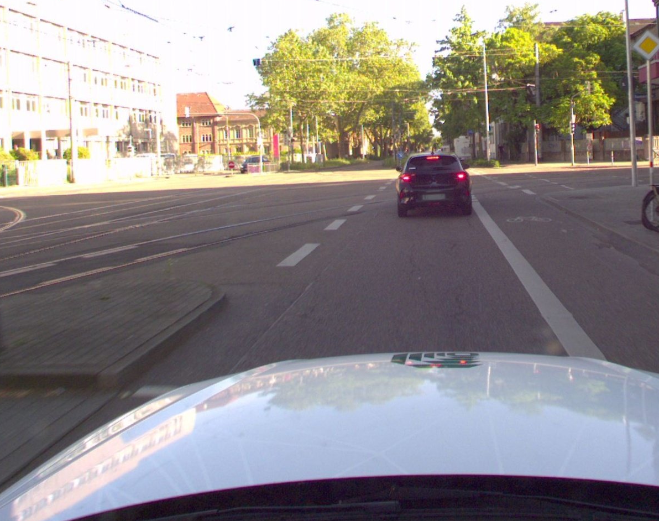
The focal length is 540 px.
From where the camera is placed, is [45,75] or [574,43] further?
[45,75]

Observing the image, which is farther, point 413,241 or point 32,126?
point 32,126

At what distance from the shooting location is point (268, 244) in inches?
376

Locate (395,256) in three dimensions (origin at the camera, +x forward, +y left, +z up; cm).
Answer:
(780, -98, 6)

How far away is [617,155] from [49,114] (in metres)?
66.5

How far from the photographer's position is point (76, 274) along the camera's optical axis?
26.9 ft

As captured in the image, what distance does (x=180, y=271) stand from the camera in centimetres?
746

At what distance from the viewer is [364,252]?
8202 mm

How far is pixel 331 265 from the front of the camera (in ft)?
24.6

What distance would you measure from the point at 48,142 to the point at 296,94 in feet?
110

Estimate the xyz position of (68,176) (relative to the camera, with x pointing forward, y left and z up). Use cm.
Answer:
(5056, 2184, 748)

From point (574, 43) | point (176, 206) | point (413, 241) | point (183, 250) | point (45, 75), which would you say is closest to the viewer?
point (413, 241)

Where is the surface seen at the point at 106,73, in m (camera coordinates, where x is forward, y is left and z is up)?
(81.09, 31.56, 26.94)

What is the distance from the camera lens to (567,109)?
38115 mm

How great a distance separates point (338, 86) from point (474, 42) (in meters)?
21.1

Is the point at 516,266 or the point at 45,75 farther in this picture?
the point at 45,75

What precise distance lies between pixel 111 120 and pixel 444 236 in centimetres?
8333

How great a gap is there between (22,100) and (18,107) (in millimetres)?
977

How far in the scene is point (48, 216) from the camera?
60.3 feet

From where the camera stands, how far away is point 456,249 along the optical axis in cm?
795

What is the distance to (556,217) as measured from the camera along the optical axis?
416 inches

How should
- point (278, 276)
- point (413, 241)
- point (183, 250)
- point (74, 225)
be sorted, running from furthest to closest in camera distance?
point (74, 225) > point (183, 250) > point (413, 241) > point (278, 276)

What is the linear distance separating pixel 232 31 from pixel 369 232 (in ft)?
31.0
